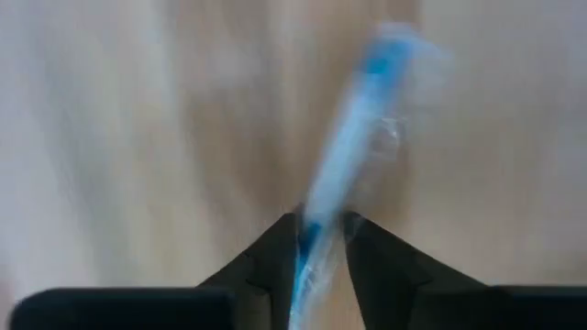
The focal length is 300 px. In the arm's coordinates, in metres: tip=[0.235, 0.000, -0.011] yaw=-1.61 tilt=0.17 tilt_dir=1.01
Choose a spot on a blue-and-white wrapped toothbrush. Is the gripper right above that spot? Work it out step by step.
Blue-and-white wrapped toothbrush: at (353, 165)
Spot straight below the gripper: (323, 219)
Error right in the image ≈ 0.009 m
Error up in the image ≈ 0.022 m
Image right, in the arm's axes = (cos(yaw), sin(yaw)) = (cos(-1.61), sin(-1.61)) = (-0.039, -0.999)
Image up, in the arm's axes = (-sin(yaw), cos(yaw)) = (0.999, -0.039)
Move = error right × image right + error up × image up = 0.009 × (-0.039, -0.999) + 0.022 × (0.999, -0.039) = (0.022, -0.010) m
Goal = tip + move = (0.235, 0.000) + (0.022, -0.010) = (0.257, -0.010) m
Distance to move = √(0.022² + (-0.010)²) = 0.024 m
Lined up (within 0.02 m)? 0.024 ≥ 0.02, so no
